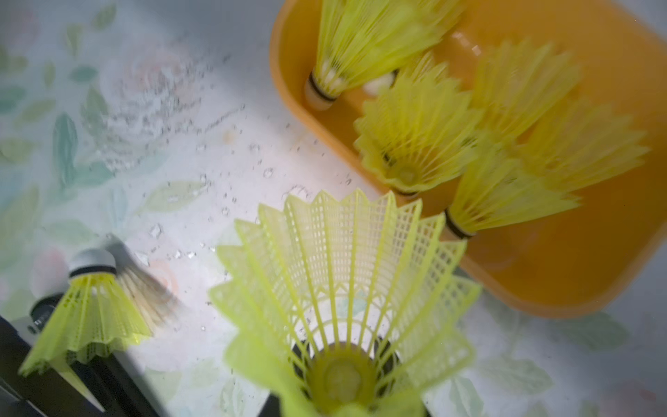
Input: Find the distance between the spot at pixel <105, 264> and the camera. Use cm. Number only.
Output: 18.7
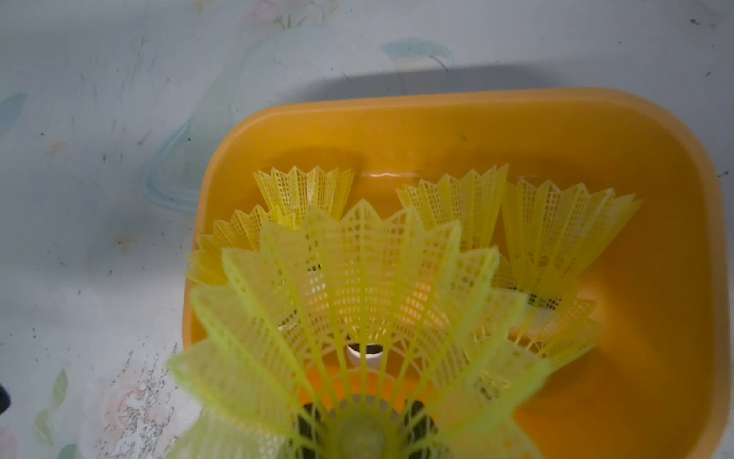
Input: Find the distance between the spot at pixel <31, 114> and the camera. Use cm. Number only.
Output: 31.5
